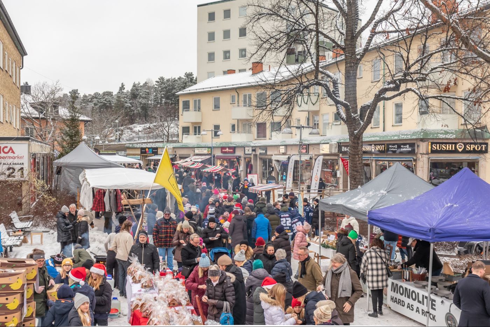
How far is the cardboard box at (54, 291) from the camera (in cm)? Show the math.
Endpoints: (61, 283), (54, 301)
True span ≈ 31.9 cm
Apparent span = √((61 - 54)² + (301 - 283)²) = 19 px
Focal length ≈ 440 px
Distance from the camera = focal length × true span / apparent span = 440 × 31.9 / 19 = 738.7 cm
